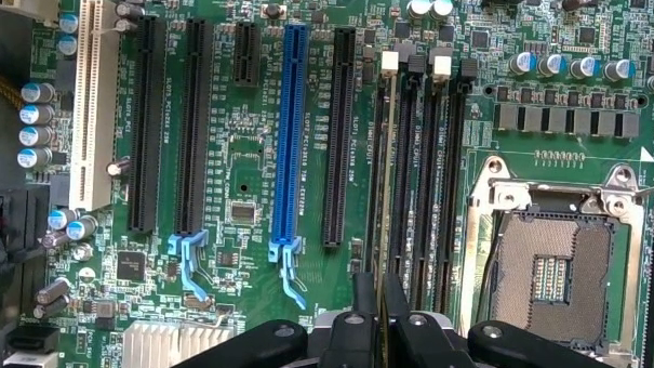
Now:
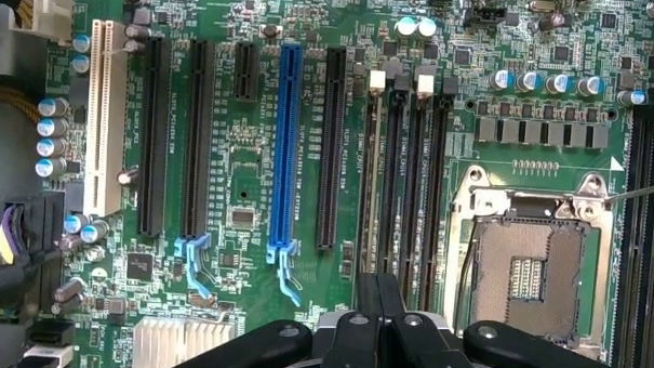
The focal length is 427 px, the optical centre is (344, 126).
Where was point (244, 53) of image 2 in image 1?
[245, 34]
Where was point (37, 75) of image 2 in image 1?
[21, 58]
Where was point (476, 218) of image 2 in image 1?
[495, 213]
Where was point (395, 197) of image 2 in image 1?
[408, 190]
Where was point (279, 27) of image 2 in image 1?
[283, 7]
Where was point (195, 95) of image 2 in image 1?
[191, 80]
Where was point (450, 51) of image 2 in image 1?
[467, 32]
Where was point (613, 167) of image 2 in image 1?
[643, 158]
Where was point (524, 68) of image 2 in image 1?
[547, 51]
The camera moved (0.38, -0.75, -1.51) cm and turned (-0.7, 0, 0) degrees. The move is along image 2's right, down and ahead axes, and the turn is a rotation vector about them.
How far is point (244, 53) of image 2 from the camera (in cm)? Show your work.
In image 1: (245, 34)
Lens distortion: small
Without the rotation = (245, 34) rotated by (0.7, 0, 0) degrees = (245, 29)
Parallax in y = 29 - 53 = -24 px
Pixels from centre = 29 - 126 = -97 px
Depth = (focal length * move down - pixels from centre * move ahead) / parallax = (427 * (-0.75) - (-97) * (-1.51)) / (-24) = (-320.25 - 146.47) / (-24) = -466.72 / (-24) = 19.4 cm
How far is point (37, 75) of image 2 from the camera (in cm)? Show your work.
In image 1: (21, 58)
Lens distortion: small
Without the rotation = (21, 58) rotated by (0.7, 0, 0) degrees = (20, 53)
Parallax in y = 53 - 75 = -22 px
Pixels from centre = 53 - 126 = -73 px
Depth = (focal length * move down - pixels from centre * move ahead) / parallax = (427 * (-0.75) - (-73) * (-1.51)) / (-22) = (-320.25 - 110.23) / (-22) = -430.48 / (-22) = 19.6 cm
